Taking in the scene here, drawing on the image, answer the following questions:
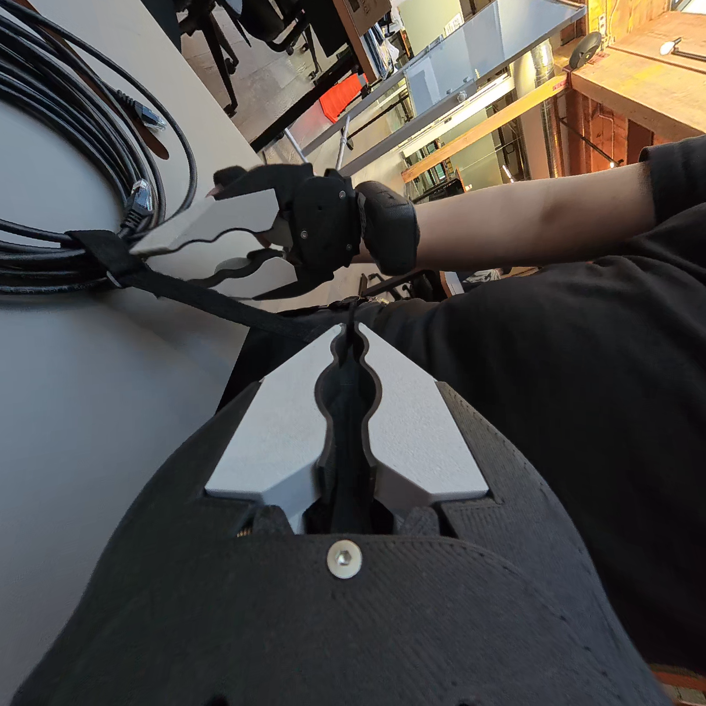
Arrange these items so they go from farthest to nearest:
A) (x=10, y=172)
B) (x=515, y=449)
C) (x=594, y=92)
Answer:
(x=594, y=92) > (x=10, y=172) > (x=515, y=449)

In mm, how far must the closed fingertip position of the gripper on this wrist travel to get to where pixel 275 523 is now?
107

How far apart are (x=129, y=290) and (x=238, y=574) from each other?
0.837ft

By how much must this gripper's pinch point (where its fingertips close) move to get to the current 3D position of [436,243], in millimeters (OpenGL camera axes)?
(97, 112, -190)

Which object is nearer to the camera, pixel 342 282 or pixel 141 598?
pixel 141 598

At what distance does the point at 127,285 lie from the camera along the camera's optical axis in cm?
21.1

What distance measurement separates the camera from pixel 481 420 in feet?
0.27

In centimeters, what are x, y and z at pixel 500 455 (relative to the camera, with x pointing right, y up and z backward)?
(3.6, -2.5, -7.2)

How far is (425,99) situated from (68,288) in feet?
5.47

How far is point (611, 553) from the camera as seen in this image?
0.18m

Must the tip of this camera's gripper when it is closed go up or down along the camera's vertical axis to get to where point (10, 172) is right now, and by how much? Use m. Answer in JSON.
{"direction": "up", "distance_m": 0.102}

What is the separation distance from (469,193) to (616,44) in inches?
271.87

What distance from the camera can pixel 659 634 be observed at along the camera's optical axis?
0.563ft

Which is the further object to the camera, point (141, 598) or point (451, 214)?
point (451, 214)

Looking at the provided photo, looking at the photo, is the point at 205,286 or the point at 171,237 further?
the point at 205,286

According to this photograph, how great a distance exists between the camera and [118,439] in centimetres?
19.8

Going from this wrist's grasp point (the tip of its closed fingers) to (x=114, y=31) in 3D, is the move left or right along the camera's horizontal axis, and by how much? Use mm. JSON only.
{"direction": "left", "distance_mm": 233}

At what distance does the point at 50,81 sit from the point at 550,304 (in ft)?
1.38

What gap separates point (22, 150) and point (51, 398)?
0.17 m

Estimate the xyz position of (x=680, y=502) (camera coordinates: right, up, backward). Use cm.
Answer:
(18.6, -8.5, -16.8)

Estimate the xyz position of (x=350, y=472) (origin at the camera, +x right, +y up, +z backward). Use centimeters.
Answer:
(-0.2, -9.9, -24.4)

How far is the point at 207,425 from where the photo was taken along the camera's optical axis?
81 millimetres

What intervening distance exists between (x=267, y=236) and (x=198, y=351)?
0.12 meters

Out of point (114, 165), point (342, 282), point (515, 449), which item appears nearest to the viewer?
point (515, 449)

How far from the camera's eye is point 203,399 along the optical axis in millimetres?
257

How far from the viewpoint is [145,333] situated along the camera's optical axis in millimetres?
233

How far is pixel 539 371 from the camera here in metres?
0.22
